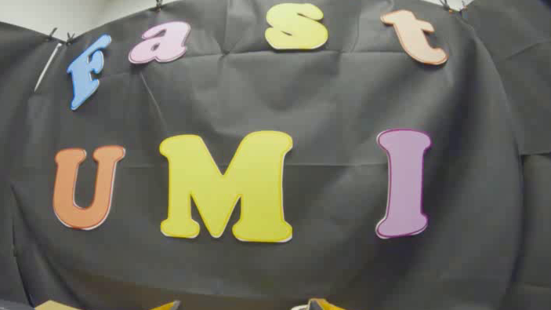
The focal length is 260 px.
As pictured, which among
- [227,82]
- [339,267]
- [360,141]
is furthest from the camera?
[227,82]

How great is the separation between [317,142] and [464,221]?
0.502 meters

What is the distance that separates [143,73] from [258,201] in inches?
24.24

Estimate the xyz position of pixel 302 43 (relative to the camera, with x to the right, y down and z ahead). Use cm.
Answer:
(9.7, -41.4, 76.6)

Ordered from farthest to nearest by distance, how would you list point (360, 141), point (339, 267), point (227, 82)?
point (227, 82), point (360, 141), point (339, 267)

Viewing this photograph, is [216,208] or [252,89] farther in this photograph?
[252,89]

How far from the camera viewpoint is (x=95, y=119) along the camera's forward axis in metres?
0.735

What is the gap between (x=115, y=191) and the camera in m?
0.657

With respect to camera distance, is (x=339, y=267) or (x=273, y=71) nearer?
(x=339, y=267)

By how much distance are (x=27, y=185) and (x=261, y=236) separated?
961 millimetres

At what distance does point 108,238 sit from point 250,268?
0.447 meters

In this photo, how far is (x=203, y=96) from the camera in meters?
0.709

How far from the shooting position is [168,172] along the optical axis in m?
0.655

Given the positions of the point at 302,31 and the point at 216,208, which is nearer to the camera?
the point at 216,208

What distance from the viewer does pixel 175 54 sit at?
0.776 m

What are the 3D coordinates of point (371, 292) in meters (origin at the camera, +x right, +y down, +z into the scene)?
(0.277, 0.398, 0.574)

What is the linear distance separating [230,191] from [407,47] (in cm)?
77.5

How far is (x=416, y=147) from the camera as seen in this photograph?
23.89 inches

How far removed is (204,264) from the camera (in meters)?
0.590

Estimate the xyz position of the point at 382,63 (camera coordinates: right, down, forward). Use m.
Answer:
(0.335, -0.338, 0.719)

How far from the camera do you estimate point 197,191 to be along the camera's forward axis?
0.632 m

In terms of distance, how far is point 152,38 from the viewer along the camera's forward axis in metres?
0.814

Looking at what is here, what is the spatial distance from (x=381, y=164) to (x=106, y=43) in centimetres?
114.8
